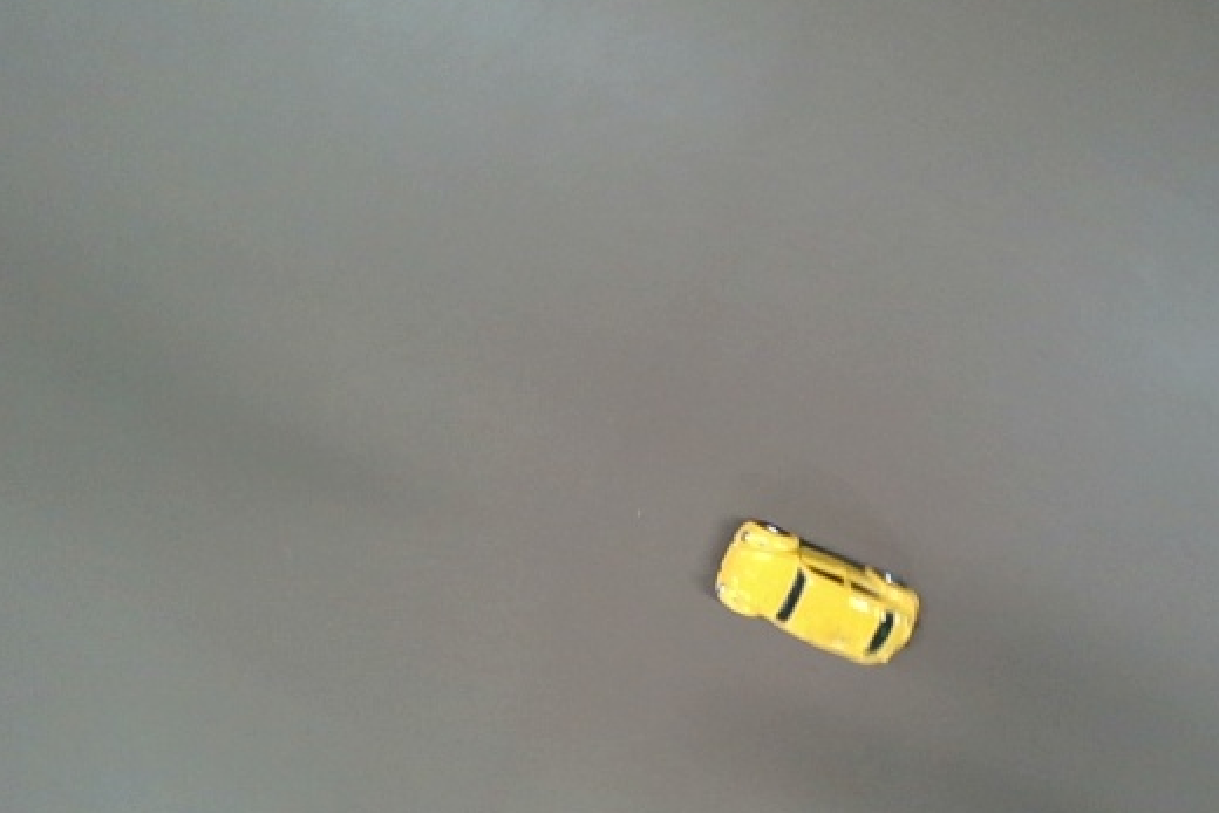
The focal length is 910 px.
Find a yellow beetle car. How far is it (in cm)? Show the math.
Position in the image: (852, 610)
Endpoints: (724, 555), (910, 634)
Apparent span = √((910 - 724)² + (634 - 555)²) = 202 px
Real span ≈ 10.3 cm
Distance from the camera = focal length × real span / apparent span = 910 × 10.3 / 202 = 46.4 cm
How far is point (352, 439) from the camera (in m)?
0.48
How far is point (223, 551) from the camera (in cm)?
50.1
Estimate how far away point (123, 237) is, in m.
0.46
